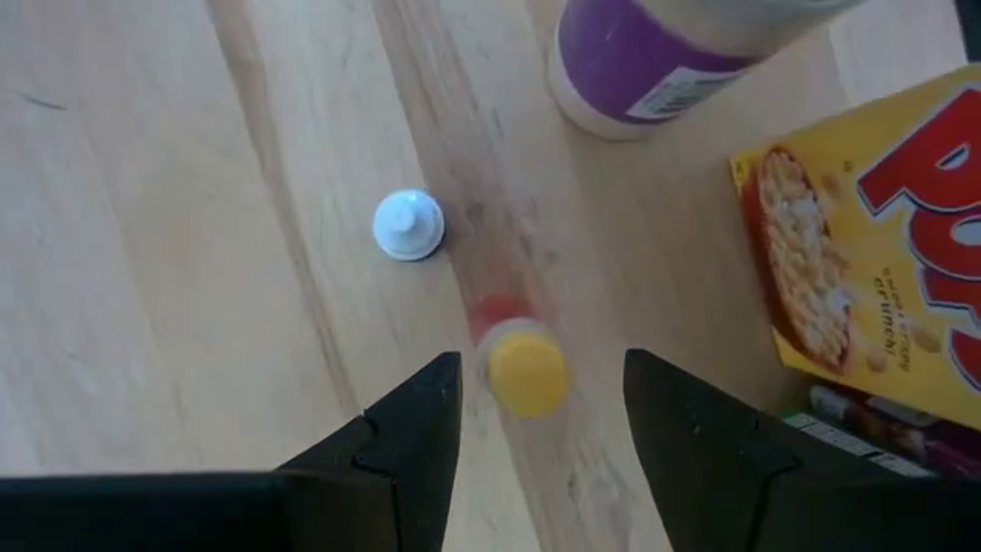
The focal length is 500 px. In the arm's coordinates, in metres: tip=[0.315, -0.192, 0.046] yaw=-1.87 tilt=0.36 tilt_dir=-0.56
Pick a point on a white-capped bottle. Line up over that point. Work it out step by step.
White-capped bottle: at (408, 226)
Spot straight below the gripper: (540, 367)
Gap right in the image ≈ -0.029 m
Gap up in the image ≈ 0.032 m
Image right, in the arm's axes = (cos(yaw), sin(yaw)) = (cos(-1.87), sin(-1.87)) = (-0.295, -0.956)
Image up, in the arm's axes = (-sin(yaw), cos(yaw)) = (0.956, -0.295)
Move = gap right × image right + gap up × image up = -0.029 × (-0.295, -0.956) + 0.032 × (0.956, -0.295) = (0.039, 0.018) m
New position = tip + move = (0.315, -0.192) + (0.039, 0.018) = (0.354, -0.174) m
Length of the move = √(0.039² + 0.018²) = 0.043 m
Lined up already (within 0.02 m)? 0.043 ≥ 0.02, so no
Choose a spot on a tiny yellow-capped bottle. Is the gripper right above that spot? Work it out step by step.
Tiny yellow-capped bottle: at (526, 370)
Spot straight below the gripper: (540, 367)
Gap right in the image ≈ -0.006 m
Gap up in the image ≈ 0.002 m
Image right, in the arm's axes = (cos(yaw), sin(yaw)) = (cos(-1.87), sin(-1.87)) = (-0.295, -0.956)
Image up, in the arm's axes = (-sin(yaw), cos(yaw)) = (0.956, -0.295)
Move = gap right × image right + gap up × image up = -0.006 × (-0.295, -0.956) + 0.002 × (0.956, -0.295) = (0.004, 0.005) m
New position = tip + move = (0.315, -0.192) + (0.004, 0.005) = (0.319, -0.187) m
Length of the move = √(0.004² + 0.005²) = 0.006 m
Lined up (within 0.02 m)? 0.006 < 0.02, so yes
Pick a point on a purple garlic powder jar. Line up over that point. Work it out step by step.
Purple garlic powder jar: at (652, 62)
Spot straight below the gripper: (540, 367)
Gap right in the image ≈ 0.021 m
Gap up in the image ≈ 0.063 m
Image right, in the arm's axes = (cos(yaw), sin(yaw)) = (cos(-1.87), sin(-1.87)) = (-0.295, -0.956)
Image up, in the arm's axes = (-sin(yaw), cos(yaw)) = (0.956, -0.295)
Move = gap right × image right + gap up × image up = 0.021 × (-0.295, -0.956) + 0.063 × (0.956, -0.295) = (0.054, -0.039) m
New position = tip + move = (0.315, -0.192) + (0.054, -0.039) = (0.369, -0.231) m
Length of the move = √(0.054² + (-0.039)²) = 0.067 m
Lined up already (within 0.02 m)? 0.067 ≥ 0.02, so no
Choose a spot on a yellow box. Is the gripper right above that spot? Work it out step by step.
Yellow box: at (874, 244)
Spot straight below the gripper: (540, 367)
Gap right in the image ≈ 0.075 m
Gap up in the image ≈ 0.027 m
Image right, in the arm's axes = (cos(yaw), sin(yaw)) = (cos(-1.87), sin(-1.87)) = (-0.295, -0.956)
Image up, in the arm's axes = (-sin(yaw), cos(yaw)) = (0.956, -0.295)
Move = gap right × image right + gap up × image up = 0.075 × (-0.295, -0.956) + 0.027 × (0.956, -0.295) = (0.004, -0.080) m
New position = tip + move = (0.315, -0.192) + (0.004, -0.080) = (0.319, -0.272) m
Length of the move = √(0.004² + (-0.080)²) = 0.080 m
Lined up (within 0.02 m)? 0.080 ≥ 0.02, so no
